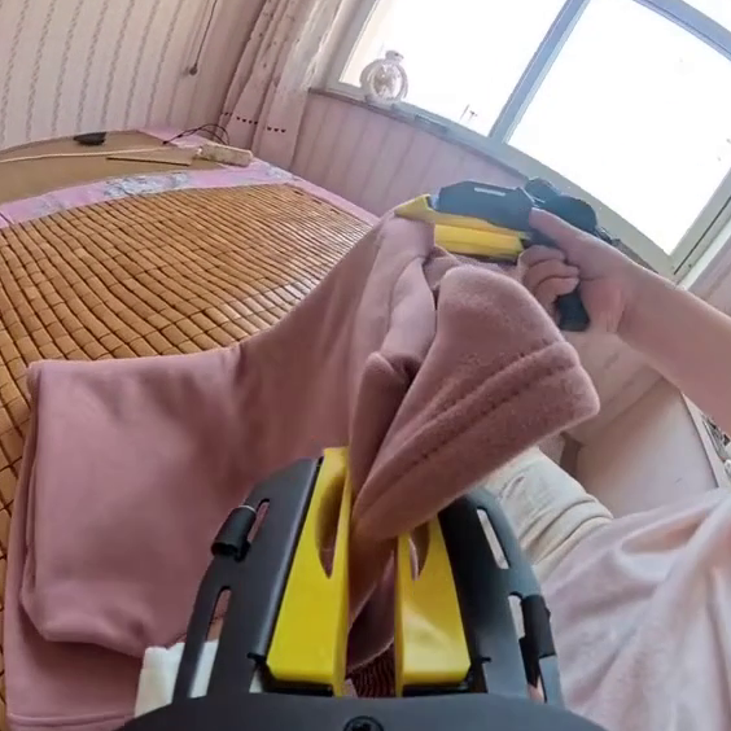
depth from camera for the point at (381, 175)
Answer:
1.773 m
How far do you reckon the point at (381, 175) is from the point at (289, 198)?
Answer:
0.858 m
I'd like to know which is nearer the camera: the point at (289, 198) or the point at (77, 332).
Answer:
the point at (77, 332)
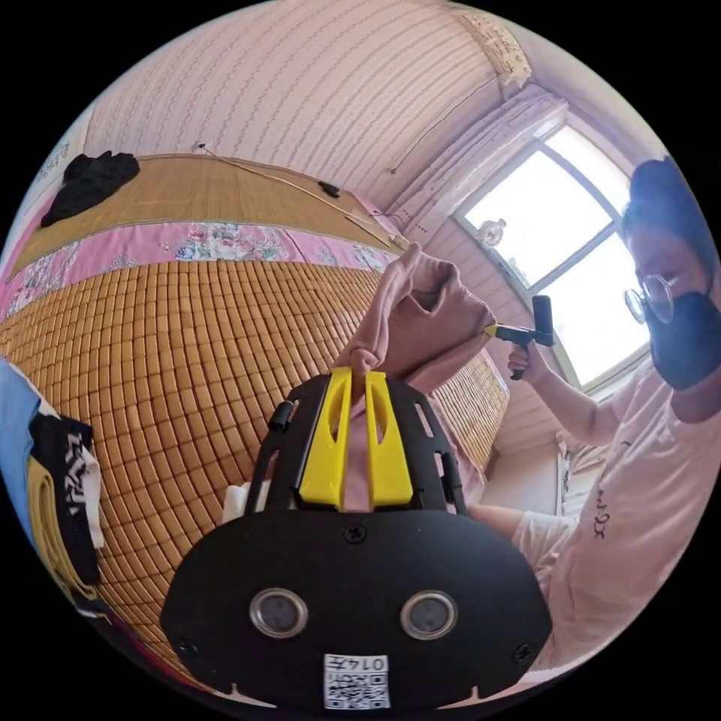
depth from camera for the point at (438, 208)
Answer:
1.539 m
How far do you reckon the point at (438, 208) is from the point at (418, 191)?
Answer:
0.261 m
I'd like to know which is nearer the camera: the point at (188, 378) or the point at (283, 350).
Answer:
the point at (188, 378)
